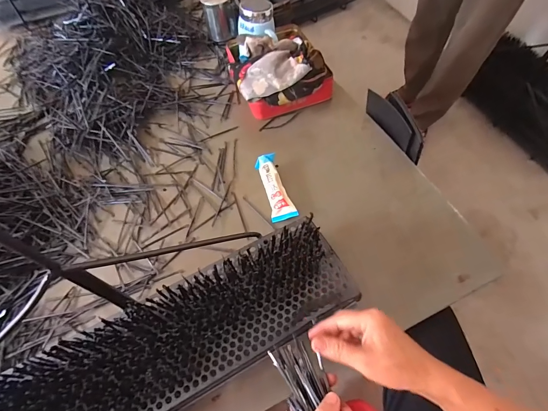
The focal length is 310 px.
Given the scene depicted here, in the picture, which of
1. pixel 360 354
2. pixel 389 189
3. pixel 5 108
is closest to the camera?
pixel 360 354

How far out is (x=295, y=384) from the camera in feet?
1.167

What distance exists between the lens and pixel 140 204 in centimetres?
61.7

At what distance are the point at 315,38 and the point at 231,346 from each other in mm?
1824

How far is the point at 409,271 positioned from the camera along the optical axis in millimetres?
535

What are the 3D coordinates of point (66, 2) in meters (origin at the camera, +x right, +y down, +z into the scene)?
(-0.547, -0.536, 0.826)

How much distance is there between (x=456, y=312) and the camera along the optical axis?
1.042 meters

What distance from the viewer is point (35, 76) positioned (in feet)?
2.721

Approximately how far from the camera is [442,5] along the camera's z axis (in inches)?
42.04

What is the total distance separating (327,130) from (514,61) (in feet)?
3.392

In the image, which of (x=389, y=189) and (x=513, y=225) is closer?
(x=389, y=189)

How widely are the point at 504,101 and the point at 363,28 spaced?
2.991 feet

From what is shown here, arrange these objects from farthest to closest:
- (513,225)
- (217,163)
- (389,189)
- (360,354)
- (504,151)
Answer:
(504,151), (513,225), (217,163), (389,189), (360,354)

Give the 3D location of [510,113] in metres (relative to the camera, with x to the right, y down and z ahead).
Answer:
(0.982, -0.383, 1.301)

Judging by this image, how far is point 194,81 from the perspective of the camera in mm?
811

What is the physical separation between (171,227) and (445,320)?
51.2 cm

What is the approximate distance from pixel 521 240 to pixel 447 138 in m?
0.469

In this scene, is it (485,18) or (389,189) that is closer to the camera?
(389,189)

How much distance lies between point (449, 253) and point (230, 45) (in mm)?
690

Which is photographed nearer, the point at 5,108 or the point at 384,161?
the point at 384,161

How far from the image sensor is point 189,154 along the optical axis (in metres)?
0.681

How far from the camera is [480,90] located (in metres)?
1.370

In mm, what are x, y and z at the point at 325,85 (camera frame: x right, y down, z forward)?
(118, -275, 717)
